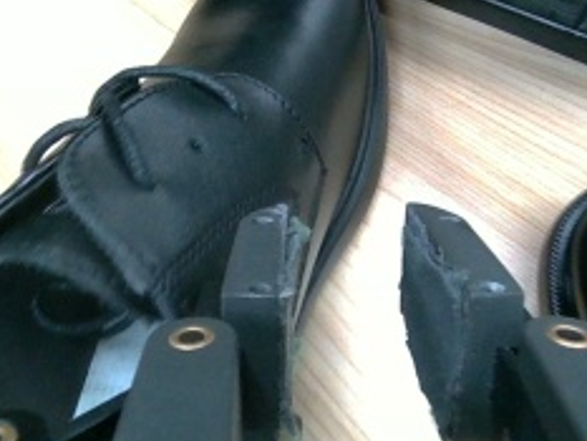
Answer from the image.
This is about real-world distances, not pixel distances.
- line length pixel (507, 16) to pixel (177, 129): 0.17 meters
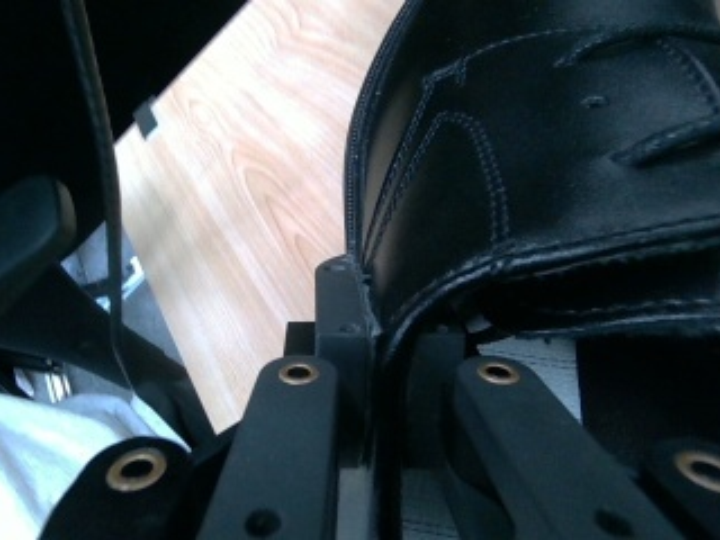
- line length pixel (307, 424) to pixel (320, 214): 0.29 meters
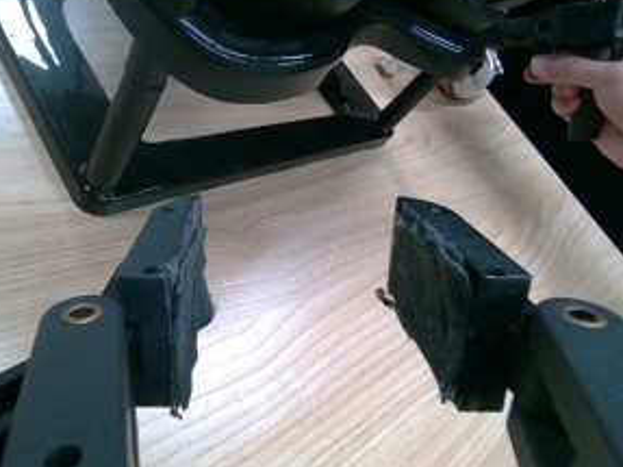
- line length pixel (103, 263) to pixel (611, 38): 0.41 meters
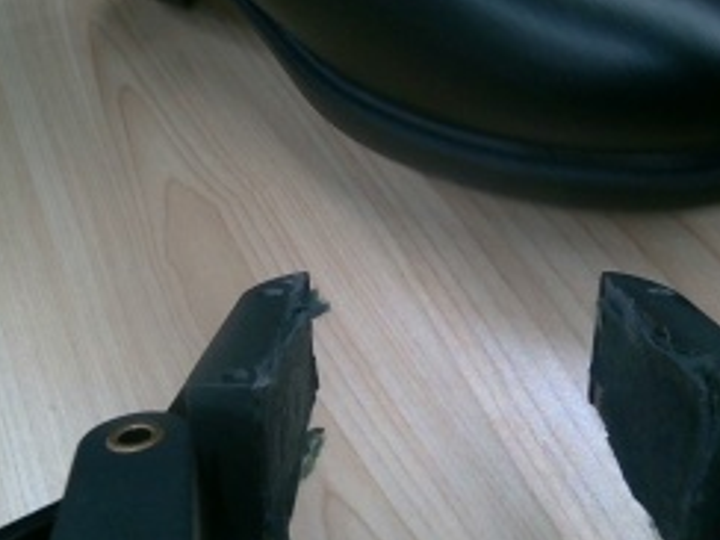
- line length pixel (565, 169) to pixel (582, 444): 0.07 meters
